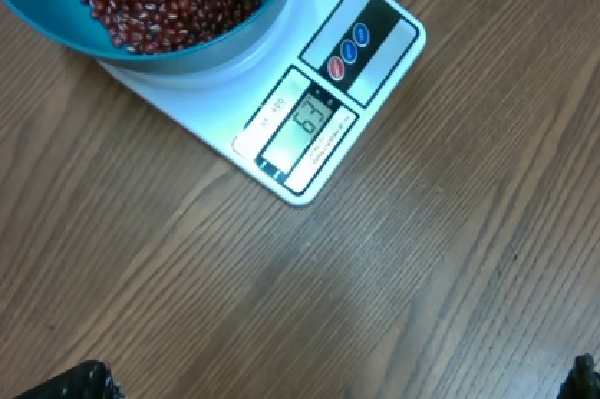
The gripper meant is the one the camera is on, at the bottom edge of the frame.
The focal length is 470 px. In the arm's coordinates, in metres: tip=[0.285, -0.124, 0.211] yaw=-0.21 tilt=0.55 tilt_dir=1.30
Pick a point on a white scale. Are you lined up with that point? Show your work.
White scale: at (279, 108)
Where the gripper would land: (328, 305)
Error right in the picture: about -0.034 m
Error up in the picture: about 0.127 m
Picture right, in the arm's axes = (cos(yaw), sin(yaw)) = (cos(-0.21), sin(-0.21)) = (0.978, -0.208)
Picture up, in the arm's axes = (-sin(yaw), cos(yaw)) = (0.208, 0.978)
Move = error right * picture right + error up * picture up = -0.034 * (0.978, -0.208) + 0.127 * (0.208, 0.978) = (-0.007, 0.131) m
New position = tip + move = (0.285, -0.124) + (-0.007, 0.131) = (0.278, 0.007) m
Distance to move = sqrt((-0.007)^2 + 0.131^2) = 0.131 m
Lined up (within 0.02 m)? 0.131 >= 0.02, so no
